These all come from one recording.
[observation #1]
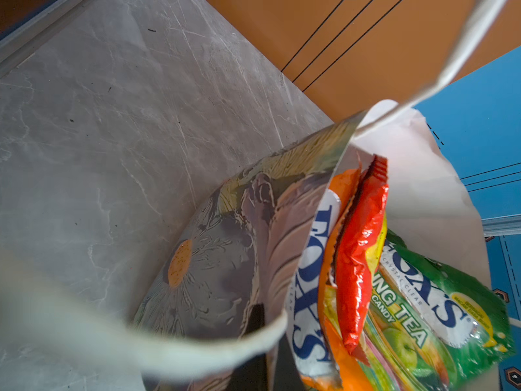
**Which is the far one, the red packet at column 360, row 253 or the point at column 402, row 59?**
point at column 402, row 59

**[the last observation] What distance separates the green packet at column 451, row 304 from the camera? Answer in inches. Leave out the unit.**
7

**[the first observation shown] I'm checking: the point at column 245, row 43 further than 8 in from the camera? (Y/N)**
Y

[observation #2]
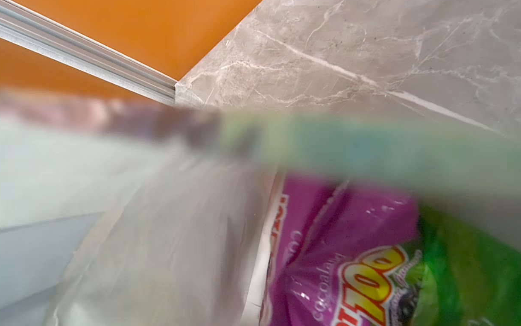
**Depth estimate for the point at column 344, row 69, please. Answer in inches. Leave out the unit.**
14

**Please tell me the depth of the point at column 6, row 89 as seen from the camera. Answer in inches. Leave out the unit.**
17

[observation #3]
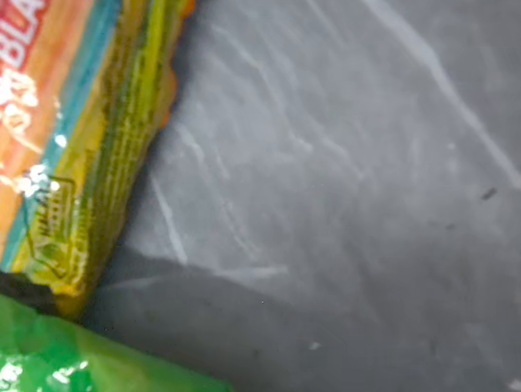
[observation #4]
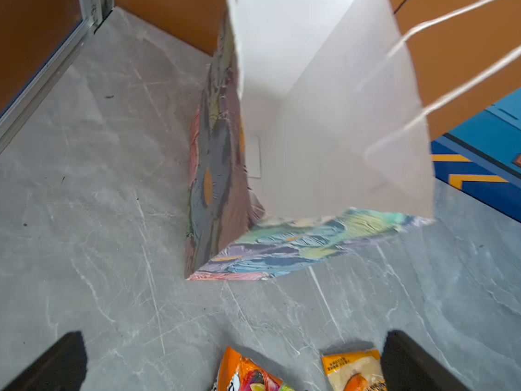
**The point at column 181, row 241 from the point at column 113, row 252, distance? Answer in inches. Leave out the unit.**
3

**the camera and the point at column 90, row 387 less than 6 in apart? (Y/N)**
N

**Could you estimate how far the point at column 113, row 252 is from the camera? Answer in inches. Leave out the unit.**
15

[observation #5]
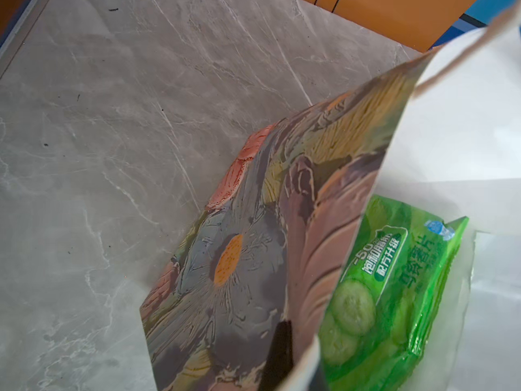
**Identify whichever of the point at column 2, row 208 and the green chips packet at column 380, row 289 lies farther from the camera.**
point at column 2, row 208

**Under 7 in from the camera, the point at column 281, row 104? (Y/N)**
N

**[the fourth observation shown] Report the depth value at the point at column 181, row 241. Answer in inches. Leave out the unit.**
16

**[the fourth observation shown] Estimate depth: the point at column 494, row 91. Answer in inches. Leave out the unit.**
18

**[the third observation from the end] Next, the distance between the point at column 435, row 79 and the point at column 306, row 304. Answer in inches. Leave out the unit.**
2

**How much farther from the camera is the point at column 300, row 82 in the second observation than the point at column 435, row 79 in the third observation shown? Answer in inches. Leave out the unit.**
11

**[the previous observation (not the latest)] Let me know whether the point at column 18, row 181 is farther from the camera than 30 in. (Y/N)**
N

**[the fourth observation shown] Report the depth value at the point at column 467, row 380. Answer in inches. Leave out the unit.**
20

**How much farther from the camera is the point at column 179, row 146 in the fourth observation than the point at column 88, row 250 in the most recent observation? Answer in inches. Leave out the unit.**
5

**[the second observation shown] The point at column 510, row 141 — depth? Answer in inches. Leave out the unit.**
9

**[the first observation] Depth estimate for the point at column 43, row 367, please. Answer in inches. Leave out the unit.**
8

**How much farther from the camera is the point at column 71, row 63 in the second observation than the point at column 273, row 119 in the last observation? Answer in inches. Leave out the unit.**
5

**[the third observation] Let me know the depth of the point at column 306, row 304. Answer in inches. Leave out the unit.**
4

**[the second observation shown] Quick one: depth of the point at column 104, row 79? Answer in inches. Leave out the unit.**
22

